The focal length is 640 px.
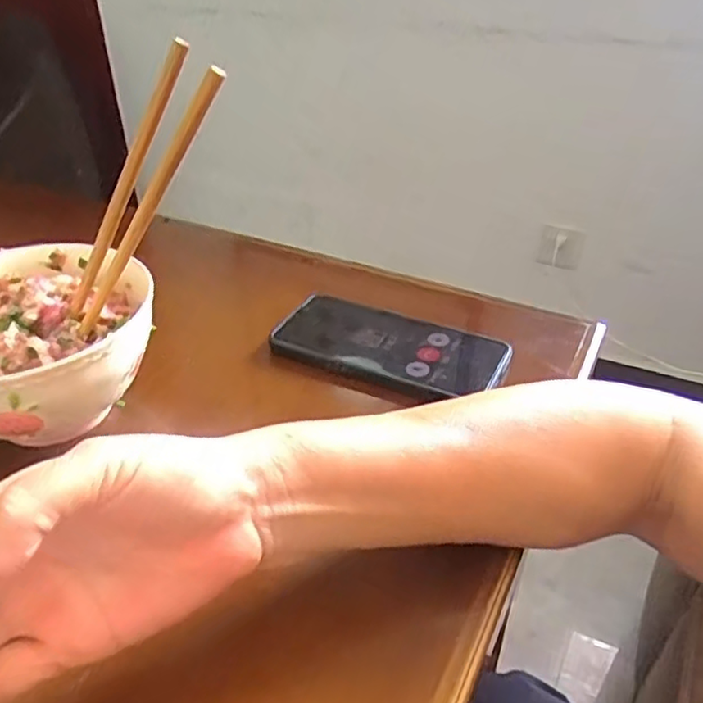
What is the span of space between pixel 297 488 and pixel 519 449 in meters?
0.110

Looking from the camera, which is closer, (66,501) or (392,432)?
(66,501)

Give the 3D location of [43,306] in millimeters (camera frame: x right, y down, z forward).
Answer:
(-183, -27, 384)

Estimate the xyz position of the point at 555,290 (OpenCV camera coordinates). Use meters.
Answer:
(0.483, -0.145, 1.530)

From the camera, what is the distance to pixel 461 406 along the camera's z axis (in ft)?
1.055

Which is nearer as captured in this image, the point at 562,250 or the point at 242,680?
the point at 242,680

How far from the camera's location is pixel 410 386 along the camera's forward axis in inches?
16.76

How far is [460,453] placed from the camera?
0.300m

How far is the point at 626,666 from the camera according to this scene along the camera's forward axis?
3.322ft

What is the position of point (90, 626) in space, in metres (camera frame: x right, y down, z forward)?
(-0.098, 0.103, 0.242)

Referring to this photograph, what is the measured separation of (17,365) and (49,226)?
5.153 feet

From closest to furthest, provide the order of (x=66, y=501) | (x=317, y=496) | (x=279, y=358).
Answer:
(x=66, y=501) < (x=317, y=496) < (x=279, y=358)

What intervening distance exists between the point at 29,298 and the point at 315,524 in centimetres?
23.3

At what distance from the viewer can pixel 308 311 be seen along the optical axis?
49.2 cm

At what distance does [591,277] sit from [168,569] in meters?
1.434

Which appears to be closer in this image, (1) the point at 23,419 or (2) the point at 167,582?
(2) the point at 167,582

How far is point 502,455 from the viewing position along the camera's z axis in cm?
30.4

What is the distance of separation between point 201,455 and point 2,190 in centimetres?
174.2

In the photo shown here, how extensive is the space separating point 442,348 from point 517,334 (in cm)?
6.4

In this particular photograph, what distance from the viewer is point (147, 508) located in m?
0.234

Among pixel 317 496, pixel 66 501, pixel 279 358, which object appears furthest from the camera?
pixel 279 358

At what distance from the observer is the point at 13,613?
23.7 centimetres

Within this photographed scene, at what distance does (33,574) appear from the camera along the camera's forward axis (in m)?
0.242
